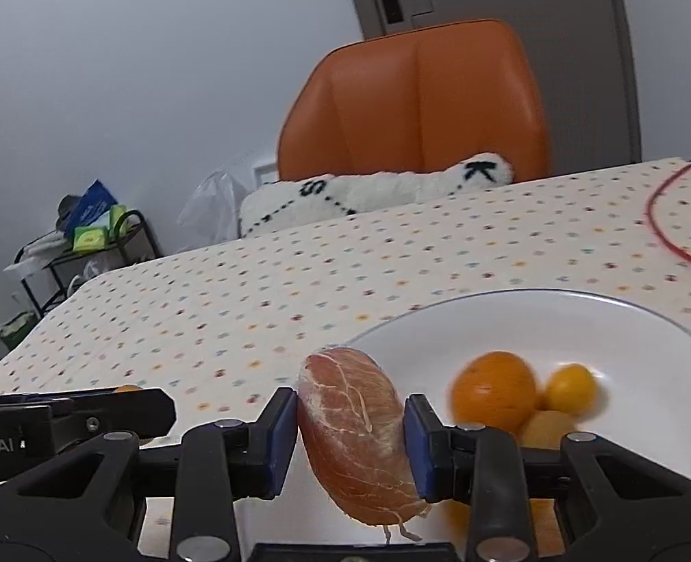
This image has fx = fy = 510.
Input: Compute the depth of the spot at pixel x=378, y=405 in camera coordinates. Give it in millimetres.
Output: 132 millimetres
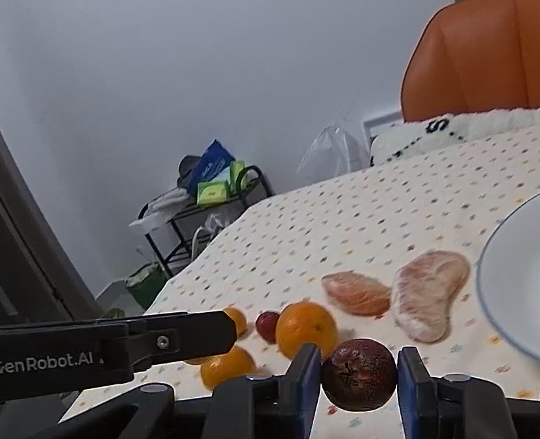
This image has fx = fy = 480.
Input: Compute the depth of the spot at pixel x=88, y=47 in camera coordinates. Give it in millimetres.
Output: 2194 millimetres
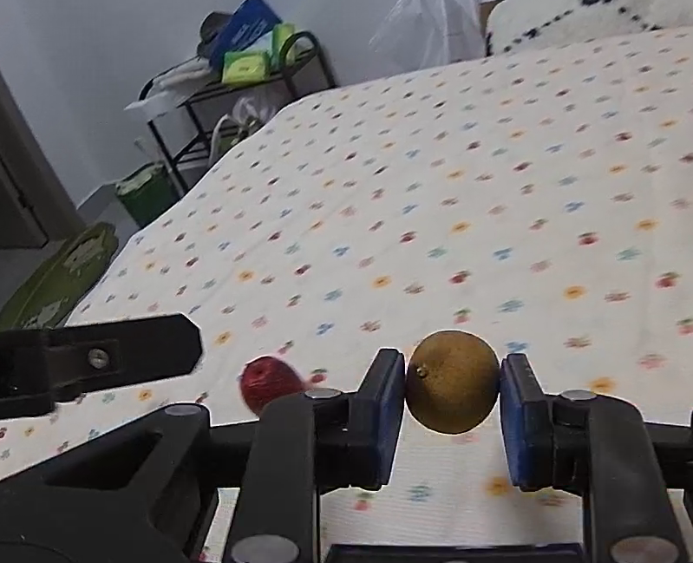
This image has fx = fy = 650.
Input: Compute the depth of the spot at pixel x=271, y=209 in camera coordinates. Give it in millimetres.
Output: 402 millimetres
